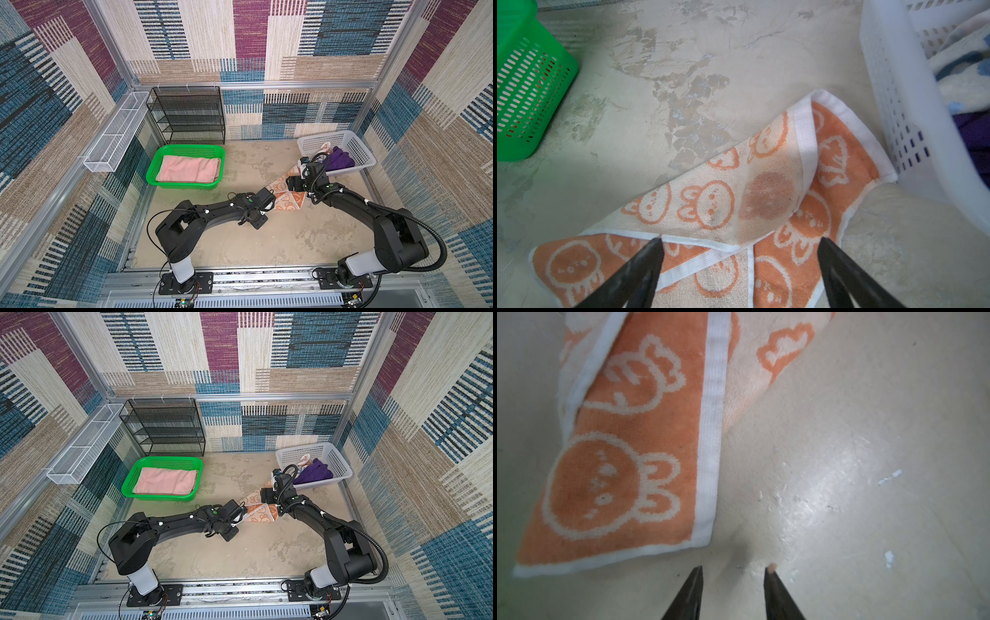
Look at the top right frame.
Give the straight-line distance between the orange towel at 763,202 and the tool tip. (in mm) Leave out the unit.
101
